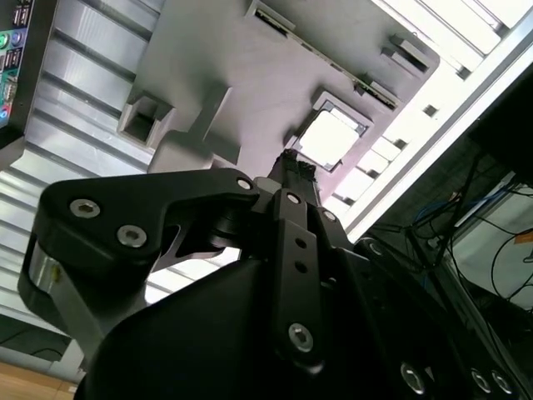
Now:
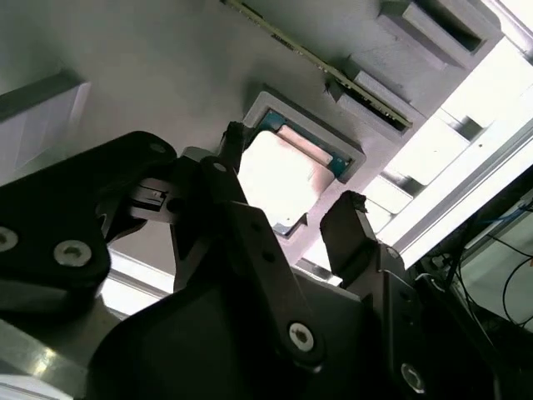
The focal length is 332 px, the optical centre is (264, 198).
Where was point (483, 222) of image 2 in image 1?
[471, 202]
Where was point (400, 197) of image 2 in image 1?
[394, 150]
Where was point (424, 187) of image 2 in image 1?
[406, 144]
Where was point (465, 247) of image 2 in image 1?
[455, 226]
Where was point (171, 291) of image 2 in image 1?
hidden
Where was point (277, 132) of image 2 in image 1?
[330, 112]
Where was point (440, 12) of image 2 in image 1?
[408, 55]
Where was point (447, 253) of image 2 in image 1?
[442, 235]
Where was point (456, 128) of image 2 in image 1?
[423, 110]
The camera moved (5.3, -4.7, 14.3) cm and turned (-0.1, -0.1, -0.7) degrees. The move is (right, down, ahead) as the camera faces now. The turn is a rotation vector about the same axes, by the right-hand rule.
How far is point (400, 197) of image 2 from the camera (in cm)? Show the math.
Match in image 1: (394, 150)
Lens distortion: small
Without the rotation = (394, 150) rotated by (0.1, 0.1, 0.7) degrees = (395, 151)
Disparity in y = 151 - 197 = -46 px
Pixels from centre = 151 - 198 = -47 px
Depth = (focal length × move down - pixels from centre × move ahead) / disparity = (332 × (-4.7) - (-47) × 14.3) / (-46) = (-1560.4 - (-672.1)) / (-46) = -888.3 / (-46) = 19.3 cm
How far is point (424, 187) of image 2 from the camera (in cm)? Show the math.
Match in image 1: (406, 144)
Lens distortion: small
Without the rotation = (406, 144) rotated by (0.1, 0.1, 0.7) degrees = (407, 145)
Disparity in y = 145 - 187 = -42 px
Pixels from centre = 145 - 198 = -53 px
Depth = (focal length × move down - pixels from centre × move ahead) / disparity = (332 × (-4.7) - (-53) × 14.3) / (-42) = (-1560.4 - (-757.9)) / (-42) = -802.5 / (-42) = 19.1 cm
